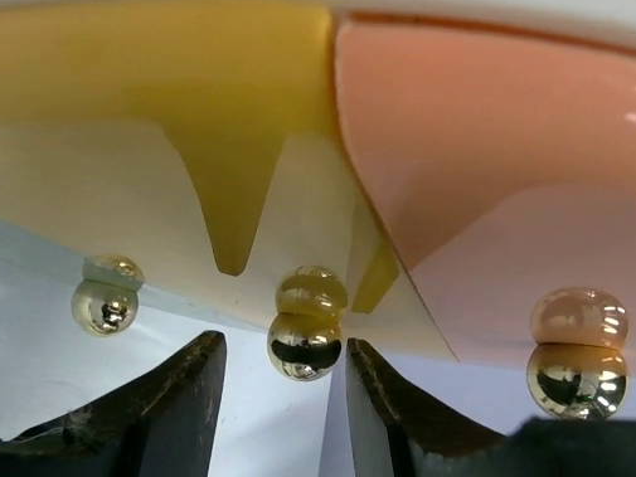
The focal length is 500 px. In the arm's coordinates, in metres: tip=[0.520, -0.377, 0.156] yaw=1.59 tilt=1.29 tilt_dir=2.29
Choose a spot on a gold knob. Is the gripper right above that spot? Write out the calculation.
Gold knob: at (305, 344)
Going straight down, the gripper lands at: (121, 323)
Gap right in the picture ≈ -0.009 m (as if seen from straight overhead; perspective puts the point's pixel right of the landing spot)
Gap up in the picture ≈ 0.005 m (as if seen from straight overhead; perspective puts the point's pixel below the landing spot)
Picture right, in the arm's axes = (cos(yaw), sin(yaw)) = (cos(1.59), sin(1.59)) = (-0.019, 1.000)
Picture up, in the arm's axes = (-sin(yaw), cos(yaw)) = (-1.000, -0.019)
Move = gap right · picture right + gap up · picture up = -0.009 · (-0.019, 1.000) + 0.005 · (-1.000, -0.019) = (-0.005, -0.009) m
Goal = tip + move = (0.520, -0.377) + (-0.005, -0.009) = (0.515, -0.386) m
Distance to move = √((-0.005)² + (-0.009)²) = 0.010 m
Lined up (within 0.02 m)? 0.010 < 0.02, so yes
